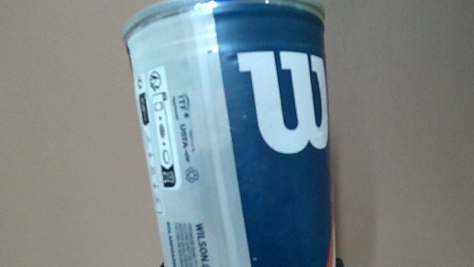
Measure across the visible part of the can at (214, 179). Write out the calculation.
Actual size ≈ 5.9 cm
Edge pixels: (151, 183), (329, 174)
Size in pixels = √((329 - 151)² + (183 - 174)²) = 178 px
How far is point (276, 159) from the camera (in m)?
0.107
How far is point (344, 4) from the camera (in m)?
0.271
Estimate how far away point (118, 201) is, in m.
0.282
